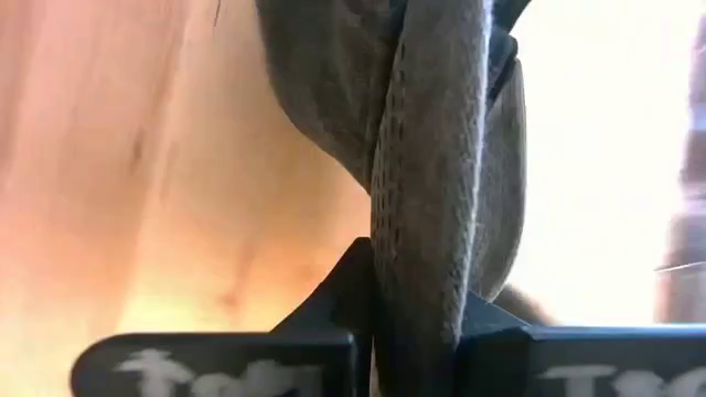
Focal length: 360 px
Looking at this photo, what's the depth of the surface at column 203, row 100? Use a full sentence.
Answer: The surface at column 203, row 100 has a depth from the camera of 15.6 centimetres.
Looking at this photo, what's the depth of the surface at column 225, row 211? Use a full sentence.
Answer: The surface at column 225, row 211 has a depth from the camera of 16.5 centimetres.
Looking at this photo, what's the depth of the surface at column 455, row 288? Use a full sentence.
Answer: The surface at column 455, row 288 has a depth from the camera of 6.6 centimetres.
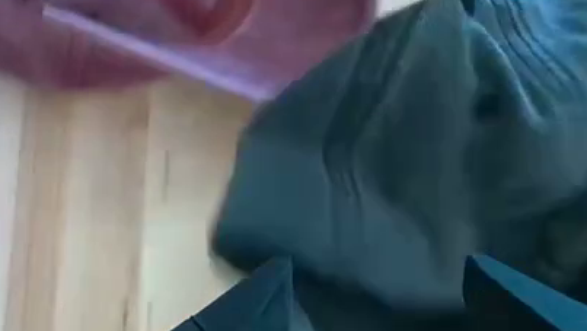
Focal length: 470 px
Looking at this photo, what's the depth of the surface at column 227, row 3? Use a full sentence.
Answer: The surface at column 227, row 3 has a depth from the camera of 29.8 centimetres.
Looking at this photo, what's the depth of the surface at column 340, row 22? Use a full sentence.
Answer: The surface at column 340, row 22 has a depth from the camera of 28.8 centimetres.
Looking at this photo, what's the depth of the surface at column 380, row 117? Use a full sentence.
Answer: The surface at column 380, row 117 has a depth from the camera of 14.9 centimetres.
